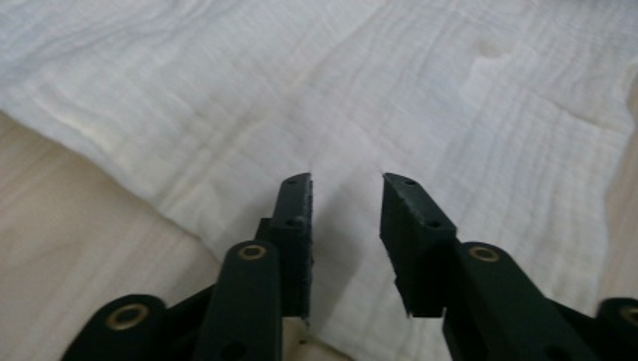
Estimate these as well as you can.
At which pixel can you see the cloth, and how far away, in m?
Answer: (316, 97), 0.149m
